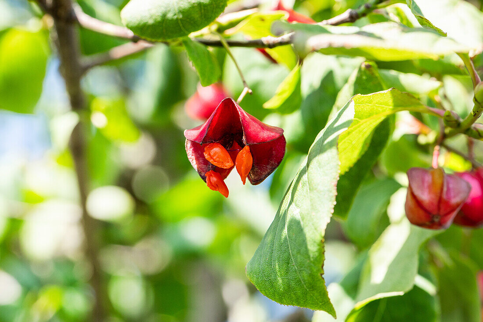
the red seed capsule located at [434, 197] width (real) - 1.3 cm
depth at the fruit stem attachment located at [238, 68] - 12.3 cm
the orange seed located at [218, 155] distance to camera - 10.7 cm
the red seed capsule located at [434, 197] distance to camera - 12.1 cm
